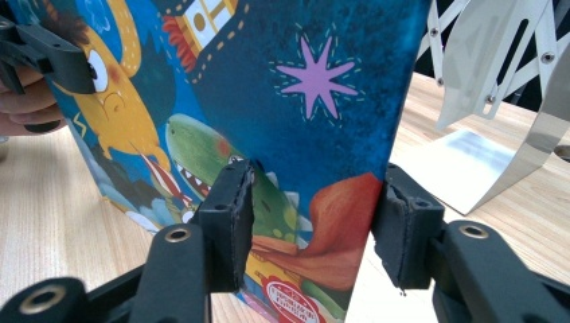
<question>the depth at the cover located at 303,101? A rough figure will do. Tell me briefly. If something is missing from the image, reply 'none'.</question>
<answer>Roughly 8 cm from the viewpoint.</answer>
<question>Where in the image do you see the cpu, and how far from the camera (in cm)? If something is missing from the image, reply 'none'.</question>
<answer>none</answer>
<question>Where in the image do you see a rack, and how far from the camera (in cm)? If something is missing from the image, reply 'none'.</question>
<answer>496,101, 30 cm</answer>
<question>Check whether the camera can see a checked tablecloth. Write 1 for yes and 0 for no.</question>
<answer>0</answer>
